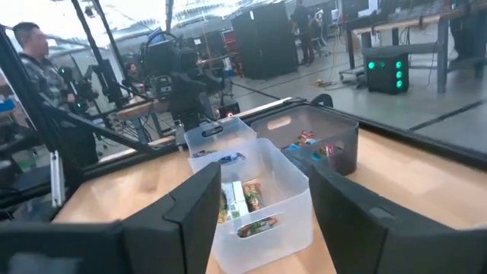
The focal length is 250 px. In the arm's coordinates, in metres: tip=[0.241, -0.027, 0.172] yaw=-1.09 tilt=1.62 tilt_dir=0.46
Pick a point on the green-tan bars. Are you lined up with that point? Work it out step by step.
Green-tan bars: at (254, 195)
Going straight down, the gripper lands: below the image
Offset right in the image ≈ -0.032 m
Offset up in the image ≈ 0.238 m
Image right, in the arm's axes = (cos(yaw), sin(yaw)) = (cos(-1.09), sin(-1.09)) = (0.462, -0.887)
Image up, in the arm's axes = (-sin(yaw), cos(yaw)) = (0.887, 0.462)
Move = offset right × image right + offset up × image up = -0.032 × (0.462, -0.887) + 0.238 × (0.887, 0.462) = (0.196, 0.138) m
Target = tip + move = (0.241, -0.027) + (0.196, 0.138) = (0.437, 0.111) m
Length of the move = √(0.196² + 0.138²) = 0.240 m
Lined up (within 0.02 m)? 0.240 ≥ 0.02, so no
